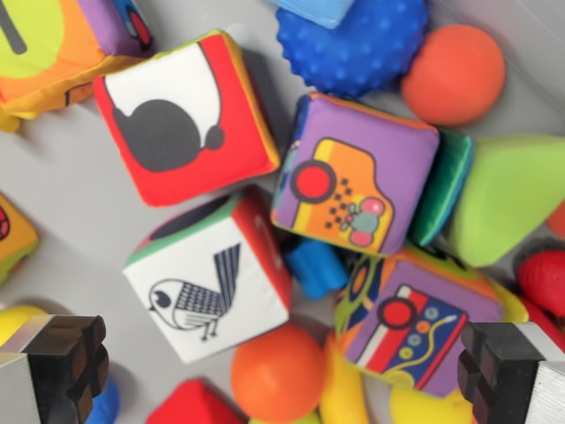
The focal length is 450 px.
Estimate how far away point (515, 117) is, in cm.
31.2
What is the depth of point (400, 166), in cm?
24.6
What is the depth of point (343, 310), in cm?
31.6
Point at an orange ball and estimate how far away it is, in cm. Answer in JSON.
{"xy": [454, 83], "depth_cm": 25.7}
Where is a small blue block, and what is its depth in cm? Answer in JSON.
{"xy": [314, 264], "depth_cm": 31.8}
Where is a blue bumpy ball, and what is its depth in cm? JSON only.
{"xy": [357, 57], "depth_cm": 23.6}
